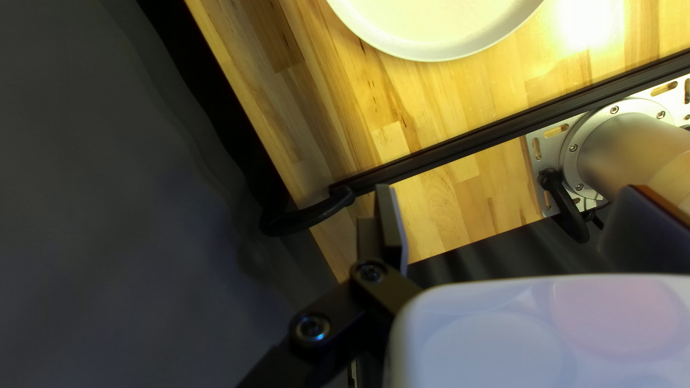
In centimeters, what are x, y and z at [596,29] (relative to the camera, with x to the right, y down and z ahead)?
(25.9, -17.8, 39.4)

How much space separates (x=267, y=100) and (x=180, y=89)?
10.3 centimetres

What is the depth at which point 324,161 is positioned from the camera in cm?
45.5

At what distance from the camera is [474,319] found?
7.2 cm

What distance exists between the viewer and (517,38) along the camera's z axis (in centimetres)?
39.5

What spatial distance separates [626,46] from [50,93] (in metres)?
0.56

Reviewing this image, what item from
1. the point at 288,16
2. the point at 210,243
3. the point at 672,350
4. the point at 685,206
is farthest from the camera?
the point at 210,243

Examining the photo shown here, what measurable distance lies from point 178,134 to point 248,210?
5.10 inches

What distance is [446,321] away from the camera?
0.07 metres

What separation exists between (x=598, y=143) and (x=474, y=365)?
0.43 meters

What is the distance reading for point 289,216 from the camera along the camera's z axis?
46.0 centimetres

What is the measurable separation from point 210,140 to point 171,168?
6.4 centimetres

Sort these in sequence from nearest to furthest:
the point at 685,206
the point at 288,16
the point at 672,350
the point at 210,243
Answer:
the point at 672,350, the point at 685,206, the point at 288,16, the point at 210,243

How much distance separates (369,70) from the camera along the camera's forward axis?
1.332ft

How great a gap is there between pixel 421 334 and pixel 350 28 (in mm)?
355

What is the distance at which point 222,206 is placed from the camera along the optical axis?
0.48 metres

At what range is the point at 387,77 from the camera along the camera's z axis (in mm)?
410

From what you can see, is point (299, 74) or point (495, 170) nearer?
point (299, 74)

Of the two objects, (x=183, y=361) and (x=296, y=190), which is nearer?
(x=183, y=361)

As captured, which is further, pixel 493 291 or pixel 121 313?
pixel 121 313

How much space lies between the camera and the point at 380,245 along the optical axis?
0.385 feet

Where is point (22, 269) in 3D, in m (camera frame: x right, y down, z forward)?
(-0.220, 0.045, 0.262)

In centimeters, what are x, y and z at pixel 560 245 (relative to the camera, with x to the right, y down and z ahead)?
(28.8, 5.7, 51.3)
